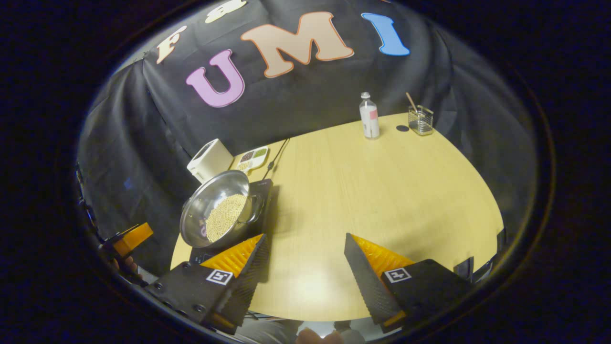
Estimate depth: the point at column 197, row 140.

64.7 centimetres or so.

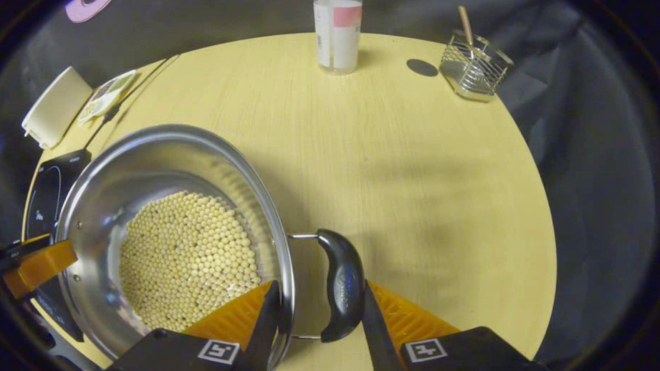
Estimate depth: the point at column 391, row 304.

10.6 centimetres or so.

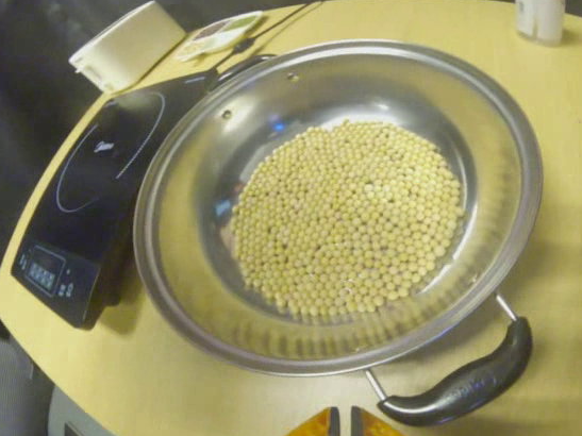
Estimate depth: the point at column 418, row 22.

40.2 centimetres or so.

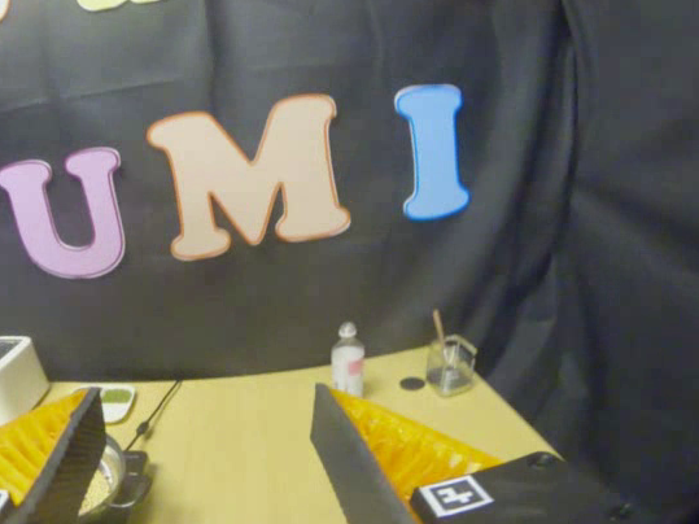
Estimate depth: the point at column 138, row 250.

78.7 centimetres or so.

